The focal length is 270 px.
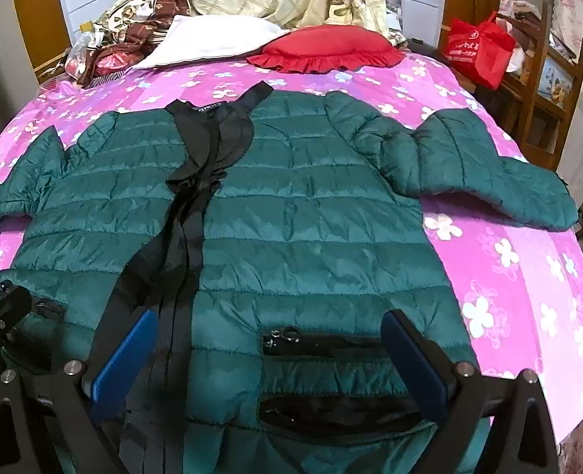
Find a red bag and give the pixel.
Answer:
[477,46]

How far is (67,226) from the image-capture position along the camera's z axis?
20.9cm

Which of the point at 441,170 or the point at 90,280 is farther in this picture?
the point at 441,170

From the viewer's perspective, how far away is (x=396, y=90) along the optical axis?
476mm

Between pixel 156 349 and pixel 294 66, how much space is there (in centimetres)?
58.2

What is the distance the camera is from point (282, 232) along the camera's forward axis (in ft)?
0.711

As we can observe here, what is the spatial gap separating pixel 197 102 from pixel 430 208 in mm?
421

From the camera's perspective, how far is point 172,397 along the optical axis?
0.425 ft

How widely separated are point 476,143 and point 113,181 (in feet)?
1.373

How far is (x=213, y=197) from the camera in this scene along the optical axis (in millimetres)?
240

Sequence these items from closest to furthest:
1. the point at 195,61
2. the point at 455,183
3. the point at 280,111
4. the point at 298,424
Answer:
the point at 298,424 → the point at 455,183 → the point at 280,111 → the point at 195,61

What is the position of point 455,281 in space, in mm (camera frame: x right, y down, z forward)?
(157, 42, 220)

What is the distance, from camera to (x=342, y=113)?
0.329 m

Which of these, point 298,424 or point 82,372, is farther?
point 298,424

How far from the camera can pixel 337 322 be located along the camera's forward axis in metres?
0.171

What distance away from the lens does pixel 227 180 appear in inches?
10.03

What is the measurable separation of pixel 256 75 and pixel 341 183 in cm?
40.9

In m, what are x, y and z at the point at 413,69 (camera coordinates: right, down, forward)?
(0.326, -0.427, 0.546)
